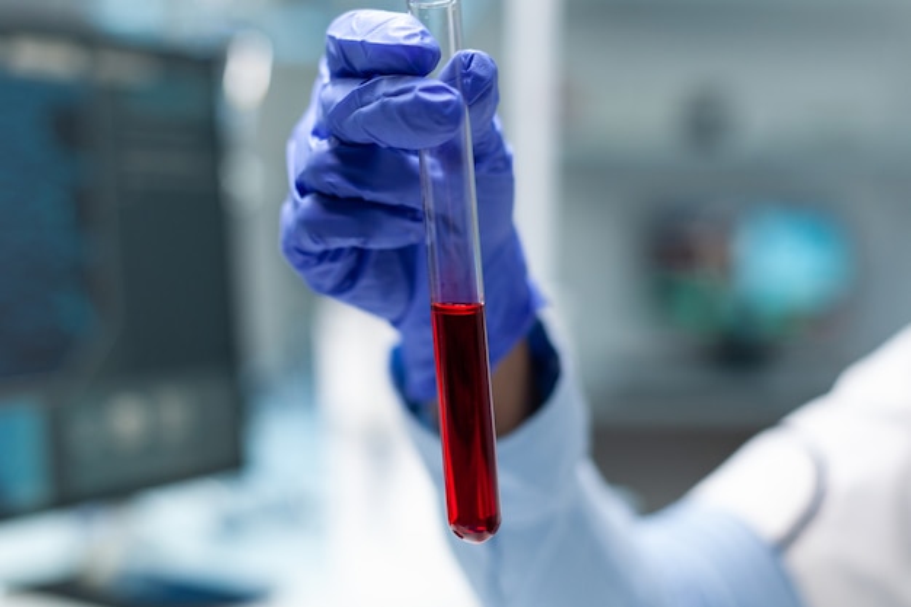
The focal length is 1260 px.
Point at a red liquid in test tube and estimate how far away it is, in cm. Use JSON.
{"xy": [466, 419], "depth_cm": 36.5}
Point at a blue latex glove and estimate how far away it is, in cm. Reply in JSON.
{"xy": [383, 182], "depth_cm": 40.6}
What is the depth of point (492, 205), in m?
0.439
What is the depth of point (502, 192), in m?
0.435
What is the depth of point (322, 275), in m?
0.436
